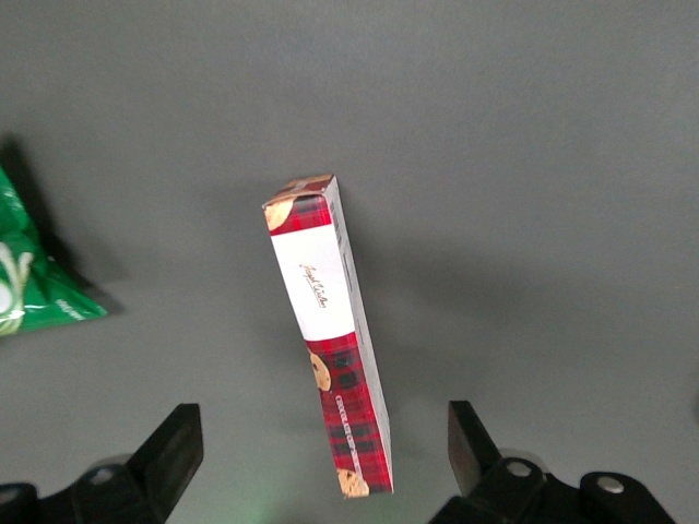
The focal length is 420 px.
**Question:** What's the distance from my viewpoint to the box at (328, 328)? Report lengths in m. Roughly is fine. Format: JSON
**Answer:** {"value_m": 0.28}

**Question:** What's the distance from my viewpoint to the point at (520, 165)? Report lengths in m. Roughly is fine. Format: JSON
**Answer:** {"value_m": 0.31}

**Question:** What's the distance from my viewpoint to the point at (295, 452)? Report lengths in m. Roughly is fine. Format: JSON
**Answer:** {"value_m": 0.42}

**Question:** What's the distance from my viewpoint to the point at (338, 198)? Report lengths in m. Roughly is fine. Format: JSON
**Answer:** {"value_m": 0.31}

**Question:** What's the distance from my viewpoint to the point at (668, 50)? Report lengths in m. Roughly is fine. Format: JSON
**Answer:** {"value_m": 0.28}

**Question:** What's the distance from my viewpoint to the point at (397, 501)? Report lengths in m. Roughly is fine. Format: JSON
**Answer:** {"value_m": 0.44}

